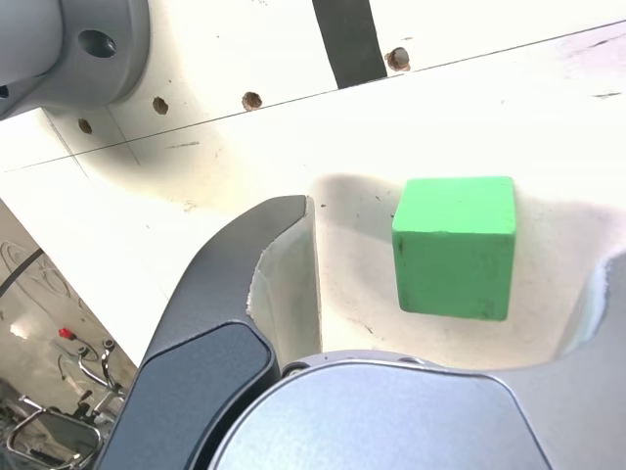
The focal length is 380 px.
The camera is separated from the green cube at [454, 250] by thirteen centimetres.
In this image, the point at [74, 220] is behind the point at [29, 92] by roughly ten centimetres.
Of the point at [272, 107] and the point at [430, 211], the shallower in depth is the point at [430, 211].
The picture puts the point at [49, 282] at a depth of two hundred centimetres.
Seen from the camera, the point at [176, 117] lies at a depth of nineteen centimetres.
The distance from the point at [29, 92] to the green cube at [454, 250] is nineteen centimetres.
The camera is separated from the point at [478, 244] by twelve centimetres.
